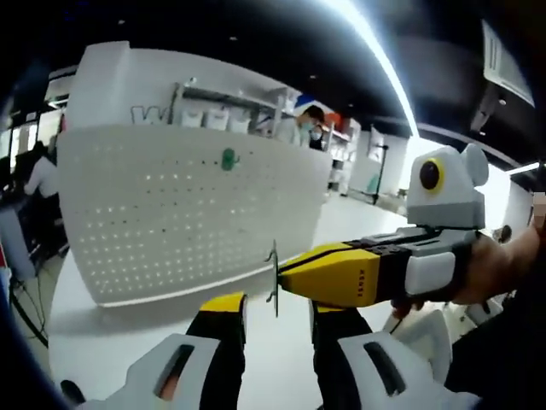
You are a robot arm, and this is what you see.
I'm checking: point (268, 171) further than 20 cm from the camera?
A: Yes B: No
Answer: A
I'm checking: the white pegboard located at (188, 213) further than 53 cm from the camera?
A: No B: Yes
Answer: A
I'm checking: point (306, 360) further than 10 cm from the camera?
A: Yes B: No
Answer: A
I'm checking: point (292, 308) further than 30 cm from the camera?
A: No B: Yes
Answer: B
